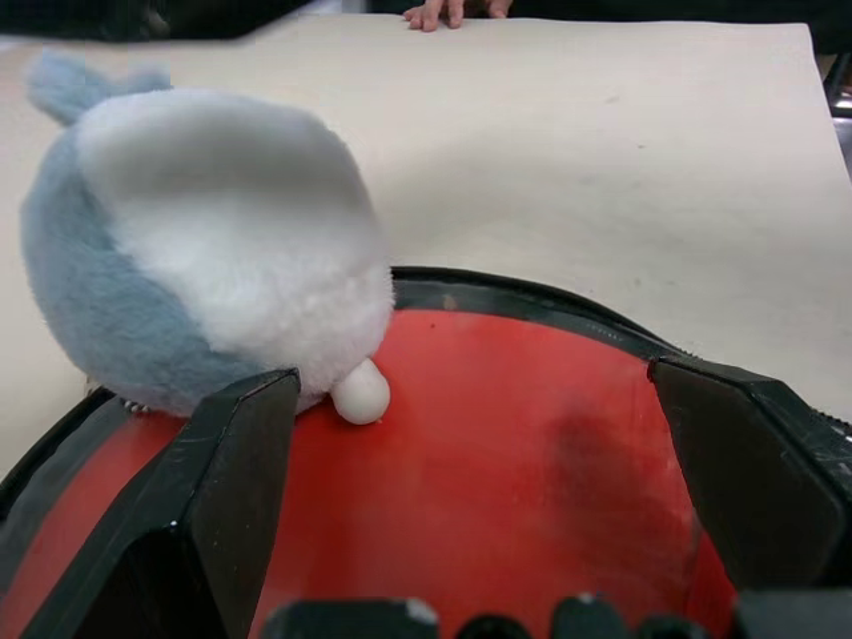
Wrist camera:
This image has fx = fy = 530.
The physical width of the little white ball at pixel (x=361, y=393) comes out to 1.4 cm.
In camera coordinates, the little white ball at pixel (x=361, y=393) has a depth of 12.7 cm.
